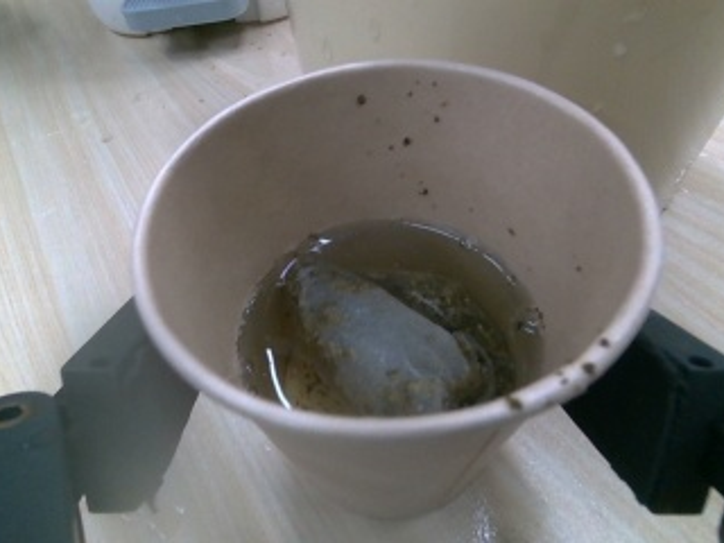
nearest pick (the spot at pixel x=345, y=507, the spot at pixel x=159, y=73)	the spot at pixel x=345, y=507
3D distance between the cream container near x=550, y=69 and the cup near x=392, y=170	4.5 cm
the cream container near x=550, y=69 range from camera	11.1 cm
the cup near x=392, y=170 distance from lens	9.8 cm
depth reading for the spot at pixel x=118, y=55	28.3 cm
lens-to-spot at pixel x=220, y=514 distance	12.2 cm
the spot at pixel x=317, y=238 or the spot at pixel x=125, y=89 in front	the spot at pixel x=317, y=238
